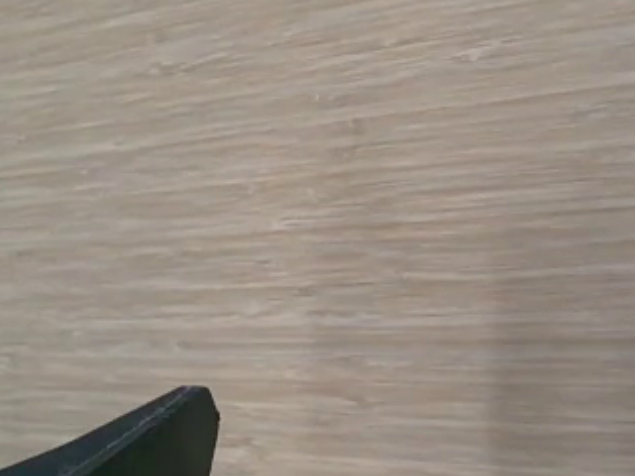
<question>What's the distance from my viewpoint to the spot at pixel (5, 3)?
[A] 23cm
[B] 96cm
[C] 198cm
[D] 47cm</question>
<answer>D</answer>
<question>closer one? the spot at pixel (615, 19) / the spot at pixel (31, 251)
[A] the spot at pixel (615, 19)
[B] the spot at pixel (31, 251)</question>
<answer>A</answer>
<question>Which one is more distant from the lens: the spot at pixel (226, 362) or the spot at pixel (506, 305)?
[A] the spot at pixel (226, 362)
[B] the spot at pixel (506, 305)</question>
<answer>A</answer>
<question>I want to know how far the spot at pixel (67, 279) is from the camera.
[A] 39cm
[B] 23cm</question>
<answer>A</answer>
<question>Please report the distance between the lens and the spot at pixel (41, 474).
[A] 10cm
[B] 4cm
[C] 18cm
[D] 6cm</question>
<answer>A</answer>
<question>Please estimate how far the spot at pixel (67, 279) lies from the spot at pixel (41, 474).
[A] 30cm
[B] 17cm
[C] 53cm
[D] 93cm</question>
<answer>A</answer>
